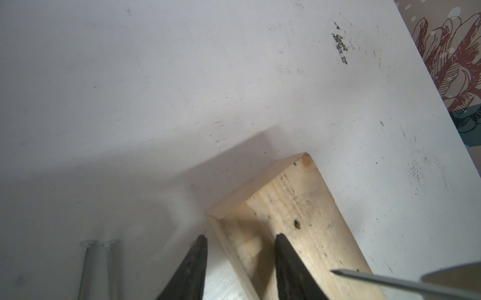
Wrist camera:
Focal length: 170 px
the wooden block at pixel 286,195 L/R of the fingertips	right
up/down move to align with the wooden block at pixel 286,195 (tool frame) (centimeters; positive means up)	1.4
jaws-to-thin grey steel nail at pixel 89,243 translation (centimeters; positive means right and up and forward)	(-8.4, 0.0, -0.1)
range to the wooden block at pixel 286,195 (centimeters)	10.7
